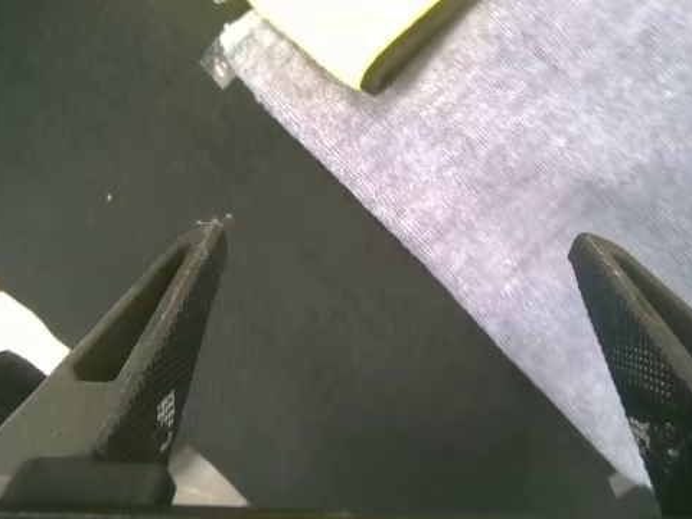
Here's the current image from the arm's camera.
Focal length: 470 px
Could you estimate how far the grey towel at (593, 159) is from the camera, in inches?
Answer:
Approx. 8.8 in.
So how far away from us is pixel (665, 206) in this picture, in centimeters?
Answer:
Approx. 22.7 cm.
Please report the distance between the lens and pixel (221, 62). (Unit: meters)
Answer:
Approx. 0.235 m.
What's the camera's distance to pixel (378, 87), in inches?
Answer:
Approx. 8.8 in.
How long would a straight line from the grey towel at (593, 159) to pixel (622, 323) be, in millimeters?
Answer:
Approx. 155 mm.
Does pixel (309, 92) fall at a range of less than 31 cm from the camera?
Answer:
Yes.
